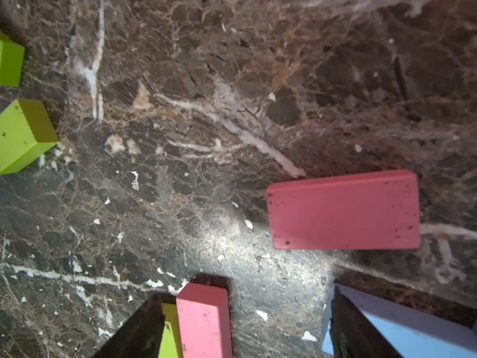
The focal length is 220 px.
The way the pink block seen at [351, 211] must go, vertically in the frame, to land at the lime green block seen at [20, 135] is up.
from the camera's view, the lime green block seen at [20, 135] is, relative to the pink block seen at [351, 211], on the left.
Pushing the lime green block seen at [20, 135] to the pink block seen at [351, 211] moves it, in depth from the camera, closer
